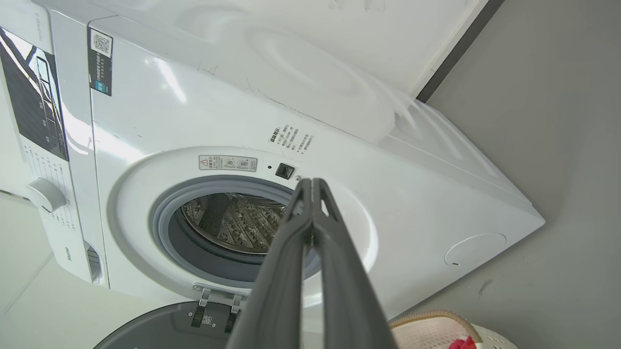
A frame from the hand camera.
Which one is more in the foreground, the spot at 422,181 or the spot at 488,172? The spot at 422,181
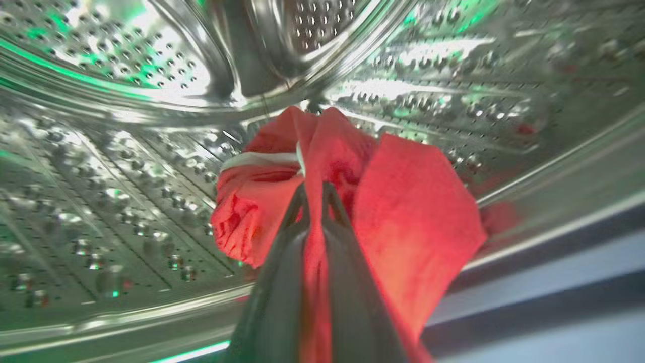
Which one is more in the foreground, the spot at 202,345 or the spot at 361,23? The spot at 202,345
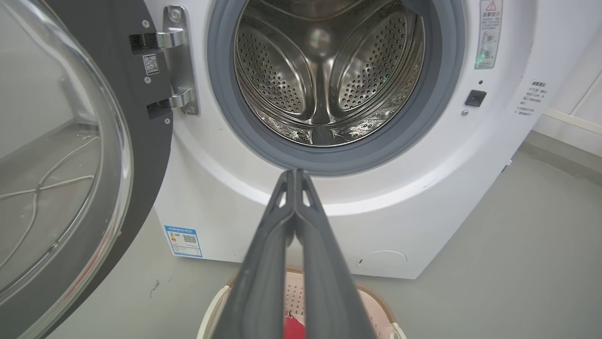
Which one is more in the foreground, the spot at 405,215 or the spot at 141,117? The spot at 141,117
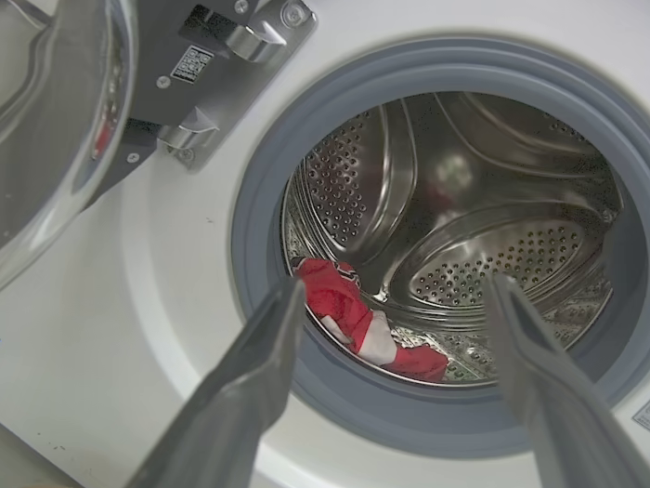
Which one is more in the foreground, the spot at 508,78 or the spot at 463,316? The spot at 508,78
